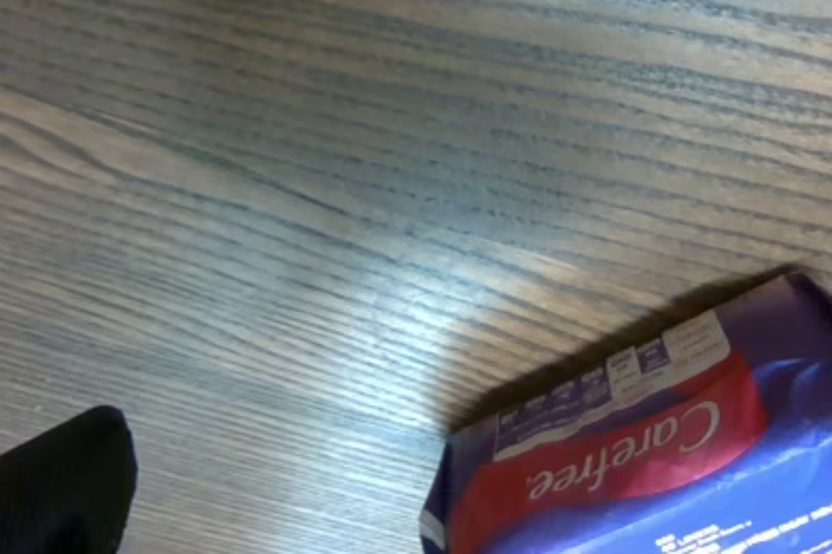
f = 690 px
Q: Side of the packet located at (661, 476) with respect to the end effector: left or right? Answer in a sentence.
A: To line up with the packet located at (661, 476), the gripper must shift right.
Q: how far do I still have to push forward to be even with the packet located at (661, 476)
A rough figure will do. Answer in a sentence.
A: The packet located at (661, 476) lies ahead of the gripper tips, along the gripper axis, by 5 cm.
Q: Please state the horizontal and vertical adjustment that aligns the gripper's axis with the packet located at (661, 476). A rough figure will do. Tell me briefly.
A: Shift 4 cm to the right and 6 cm down.
